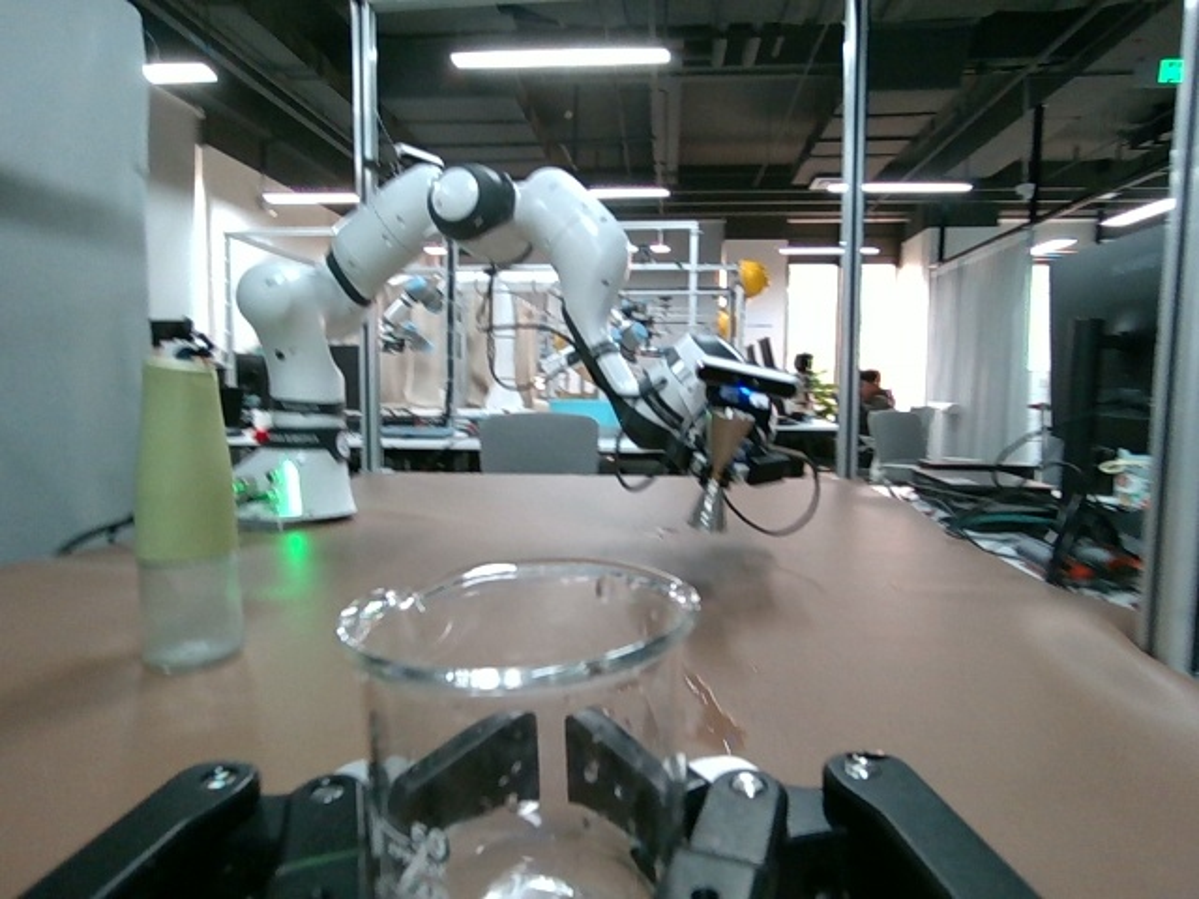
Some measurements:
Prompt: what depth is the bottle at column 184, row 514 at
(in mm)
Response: The camera is 542 millimetres from the bottle at column 184, row 514.

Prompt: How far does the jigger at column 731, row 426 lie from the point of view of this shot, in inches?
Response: Its depth is about 32.5 inches.

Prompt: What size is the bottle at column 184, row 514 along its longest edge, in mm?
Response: I make the bottle at column 184, row 514 about 237 millimetres.

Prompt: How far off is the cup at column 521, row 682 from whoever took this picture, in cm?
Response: Its depth is about 9.8 centimetres.

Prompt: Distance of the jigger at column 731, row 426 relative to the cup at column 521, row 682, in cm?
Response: Best guess: 74.6 centimetres.

